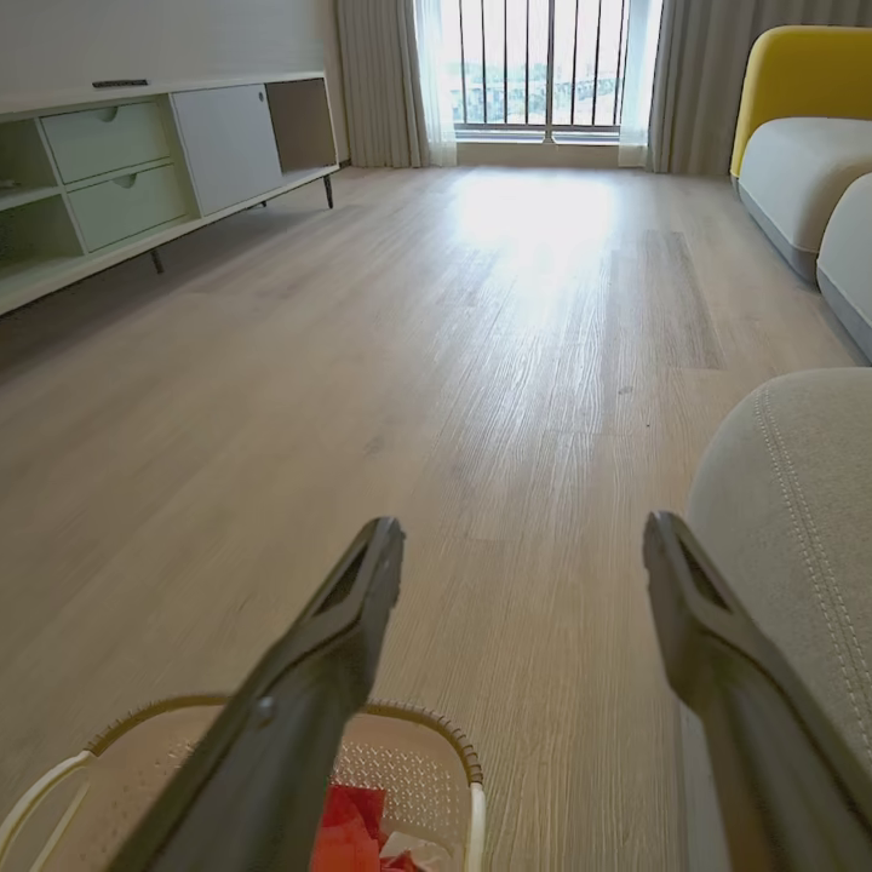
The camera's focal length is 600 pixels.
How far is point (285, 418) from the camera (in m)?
1.136
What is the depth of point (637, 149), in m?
3.451
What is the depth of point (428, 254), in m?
2.028
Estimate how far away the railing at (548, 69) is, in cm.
338.4
